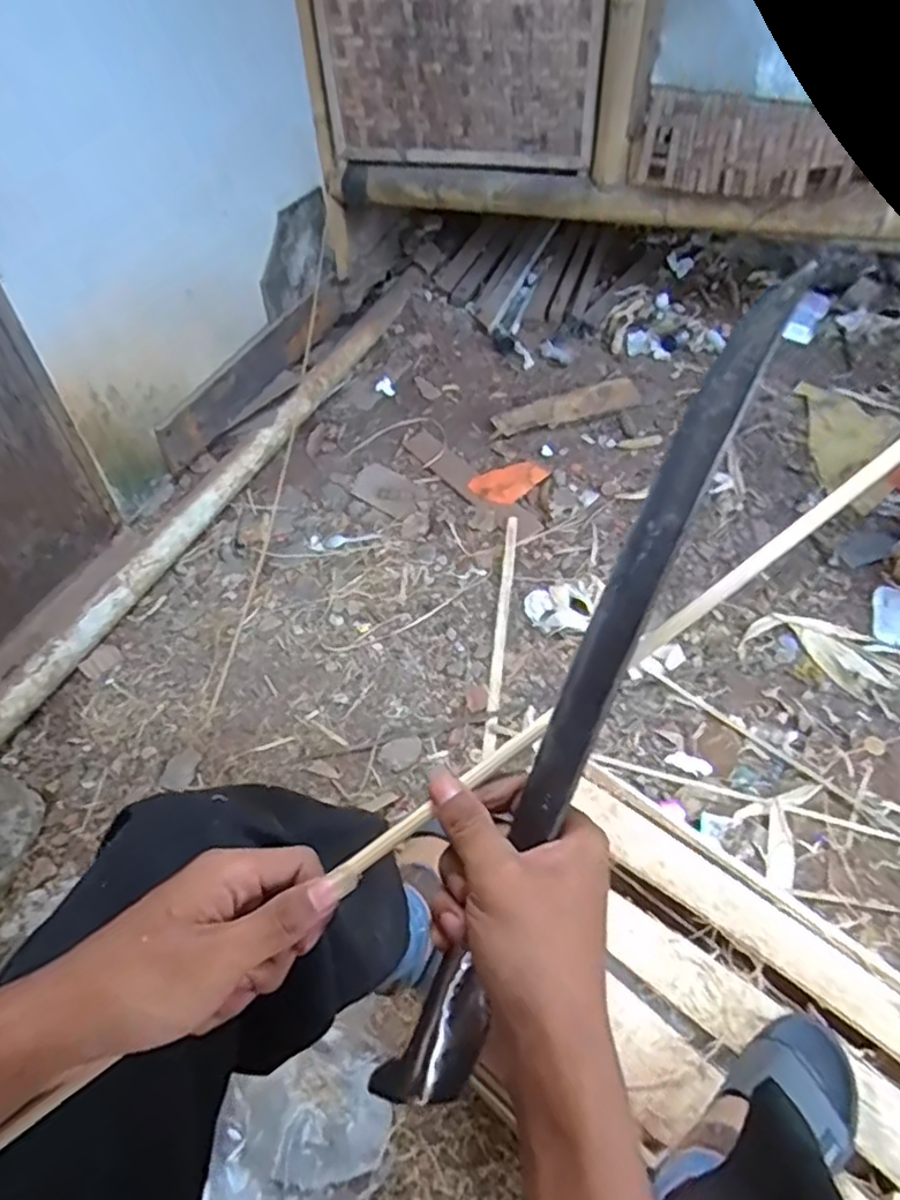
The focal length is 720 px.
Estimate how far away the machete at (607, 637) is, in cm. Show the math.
Edge pixels: (803, 266), (406, 1105)
Physical size ≈ 41.1 cm
Size in pixels = √((803 − 406)² + (1105 − 266)²) = 928 px
Depth = focal length × physical size / size in pixels = 720 × 41.1 / 928 = 31.9 cm
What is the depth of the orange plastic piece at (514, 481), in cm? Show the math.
Edge pixels: (472, 494), (550, 471)
Physical size ≈ 22.1 cm
Size in pixels = √((550 − 472)² + (494 − 471)²) = 81 px
Depth = focal length × physical size / size in pixels = 720 × 22.1 / 81 = 196.4 cm
